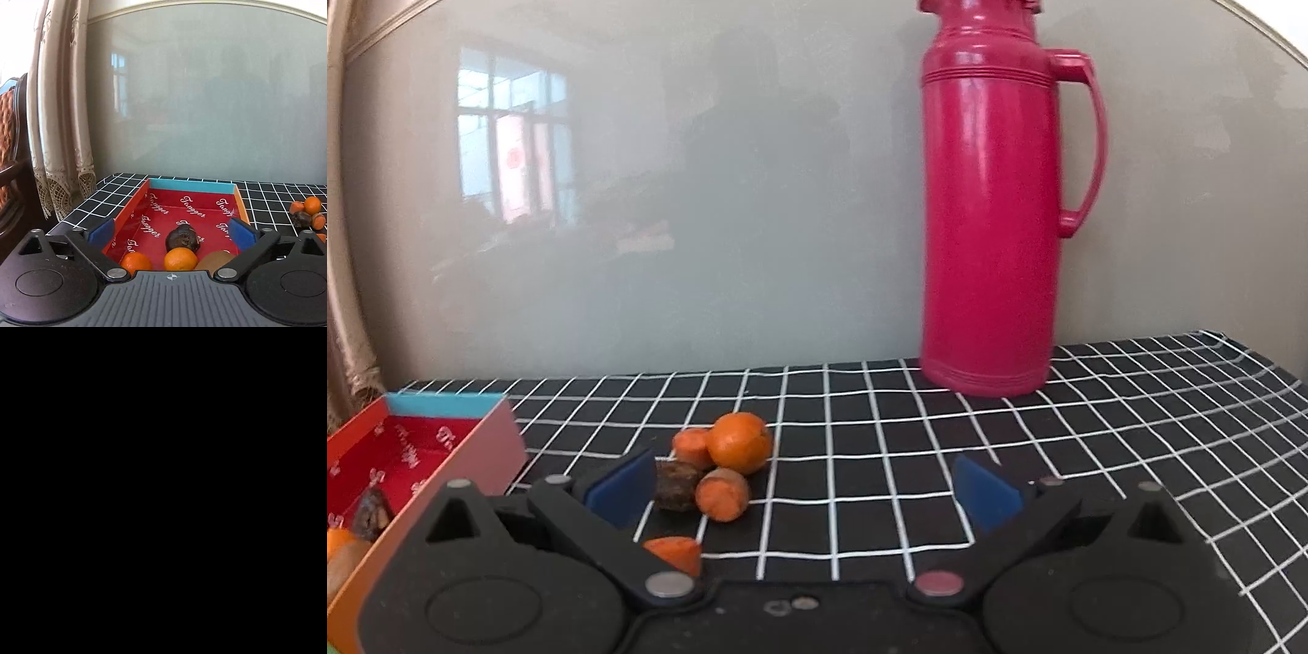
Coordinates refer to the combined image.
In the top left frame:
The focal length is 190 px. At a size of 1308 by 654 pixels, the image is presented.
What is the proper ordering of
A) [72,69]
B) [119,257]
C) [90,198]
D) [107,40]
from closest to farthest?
[119,257]
[90,198]
[72,69]
[107,40]

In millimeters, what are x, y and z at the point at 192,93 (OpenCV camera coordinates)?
(79, -198, 497)

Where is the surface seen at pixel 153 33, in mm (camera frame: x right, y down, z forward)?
(-36, -394, 471)

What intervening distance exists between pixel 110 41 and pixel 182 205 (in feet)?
1.817

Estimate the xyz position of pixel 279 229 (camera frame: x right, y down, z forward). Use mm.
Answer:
(207, 117, 275)

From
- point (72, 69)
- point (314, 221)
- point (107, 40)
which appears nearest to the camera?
point (314, 221)

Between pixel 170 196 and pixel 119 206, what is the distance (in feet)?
0.357

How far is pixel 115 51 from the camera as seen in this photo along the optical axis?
515 millimetres

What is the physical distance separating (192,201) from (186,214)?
0.031 m

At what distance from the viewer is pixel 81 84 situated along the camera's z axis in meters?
0.496

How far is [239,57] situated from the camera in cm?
43.0

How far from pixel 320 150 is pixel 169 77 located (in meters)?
0.513

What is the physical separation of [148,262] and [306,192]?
44.6 cm

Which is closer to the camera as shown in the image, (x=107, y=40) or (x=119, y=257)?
(x=119, y=257)

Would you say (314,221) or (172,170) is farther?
(172,170)

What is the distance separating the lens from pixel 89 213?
34.8 cm

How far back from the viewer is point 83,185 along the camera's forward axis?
0.571 metres

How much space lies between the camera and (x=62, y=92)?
1.587 ft

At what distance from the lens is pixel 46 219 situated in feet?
1.758

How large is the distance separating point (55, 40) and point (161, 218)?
57.9 cm

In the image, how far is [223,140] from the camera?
510 mm

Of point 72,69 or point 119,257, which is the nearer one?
point 119,257

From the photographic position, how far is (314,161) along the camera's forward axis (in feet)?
1.440
